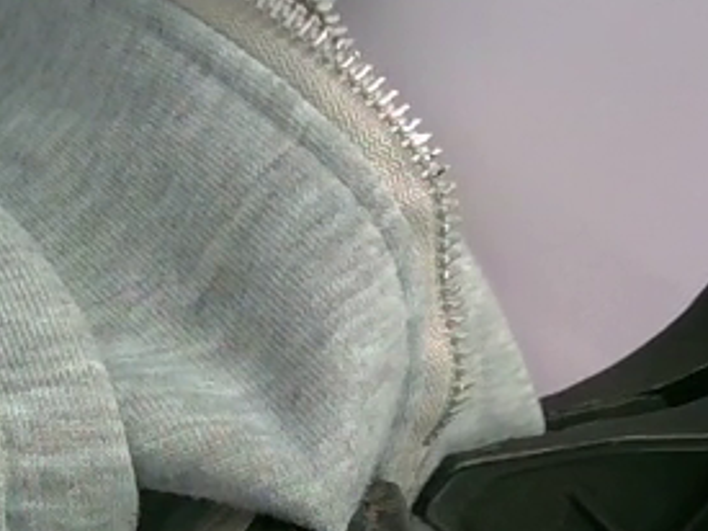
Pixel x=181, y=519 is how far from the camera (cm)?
13.8
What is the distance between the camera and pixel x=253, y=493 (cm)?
12.6
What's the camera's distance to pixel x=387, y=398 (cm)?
14.8
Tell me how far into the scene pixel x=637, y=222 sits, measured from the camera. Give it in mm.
665
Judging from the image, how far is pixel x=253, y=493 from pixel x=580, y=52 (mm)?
593
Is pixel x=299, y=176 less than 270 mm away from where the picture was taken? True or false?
True
